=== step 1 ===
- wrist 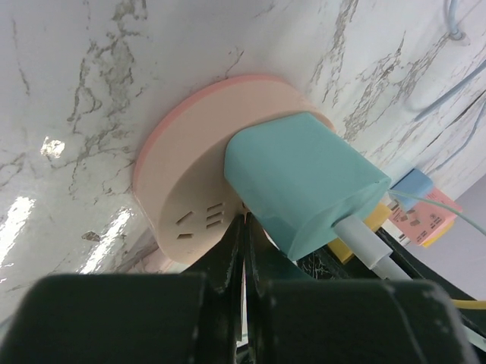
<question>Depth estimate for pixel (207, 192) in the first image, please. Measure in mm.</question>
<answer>125 millimeters</answer>
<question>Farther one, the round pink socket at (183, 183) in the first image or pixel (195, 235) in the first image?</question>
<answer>pixel (195, 235) in the first image</answer>
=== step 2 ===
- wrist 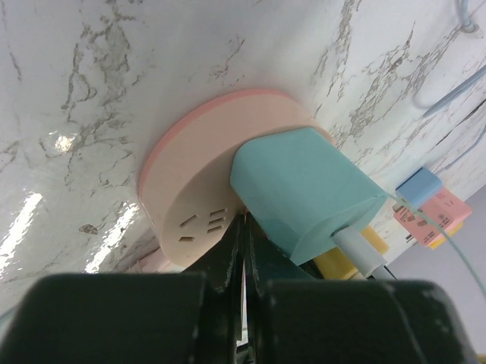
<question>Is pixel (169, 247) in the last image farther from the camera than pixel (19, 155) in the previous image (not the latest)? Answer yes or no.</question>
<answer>yes</answer>
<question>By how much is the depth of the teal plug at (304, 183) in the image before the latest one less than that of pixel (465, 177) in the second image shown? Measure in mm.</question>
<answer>418 millimeters</answer>
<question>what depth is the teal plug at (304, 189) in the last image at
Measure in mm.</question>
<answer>97 millimeters</answer>
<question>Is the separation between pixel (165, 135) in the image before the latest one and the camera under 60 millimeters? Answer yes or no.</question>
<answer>no</answer>
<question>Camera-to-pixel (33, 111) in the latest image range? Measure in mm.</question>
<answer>95 millimeters</answer>
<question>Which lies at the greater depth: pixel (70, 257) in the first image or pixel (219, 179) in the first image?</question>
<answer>pixel (70, 257) in the first image</answer>
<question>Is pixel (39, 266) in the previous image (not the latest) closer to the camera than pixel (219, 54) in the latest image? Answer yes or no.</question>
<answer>no</answer>
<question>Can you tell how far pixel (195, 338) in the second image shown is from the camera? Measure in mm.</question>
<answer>32 millimeters</answer>
